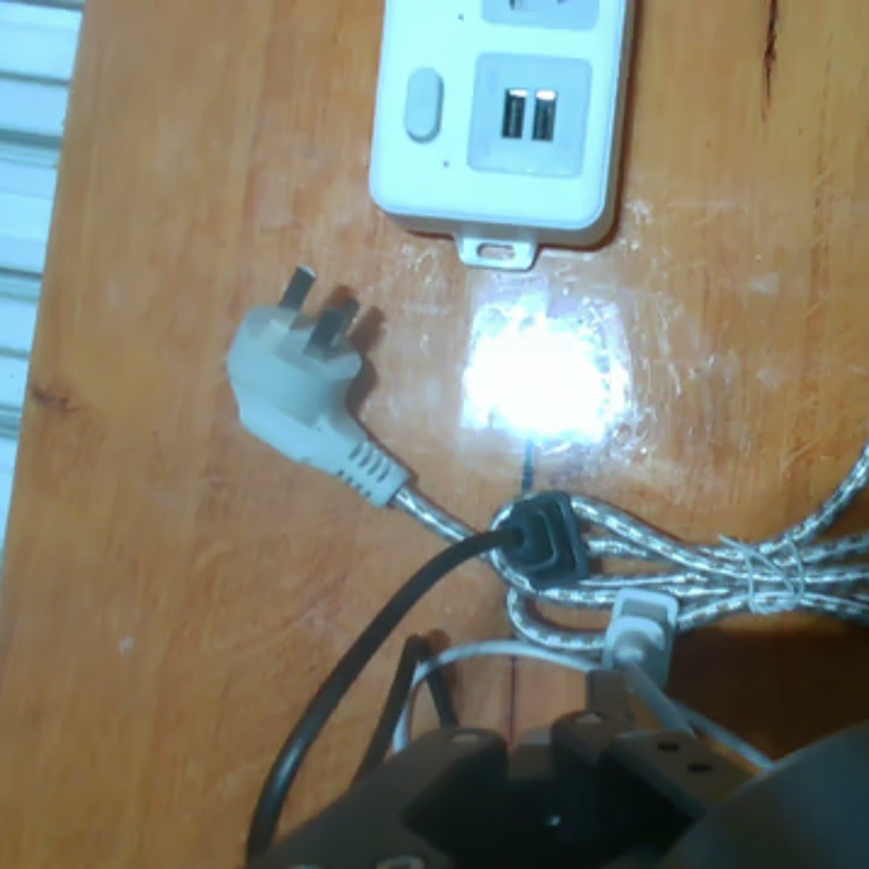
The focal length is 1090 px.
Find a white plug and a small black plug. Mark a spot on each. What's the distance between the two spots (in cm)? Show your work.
White plug: pixel (294, 362), depth ≈ 31.6 cm
Small black plug: pixel (547, 557), depth ≈ 30.3 cm
Difference in the image plane ≈ 9.1 cm
Depth difference = 31.6 − 30.3 = 1.3 cm
Distance = √(difference in the image plane² + depth difference²) = √(9.1² + 1.3²) = 9.2 cm
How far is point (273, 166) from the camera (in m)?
0.352
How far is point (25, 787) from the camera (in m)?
0.357
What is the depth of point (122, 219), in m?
0.357
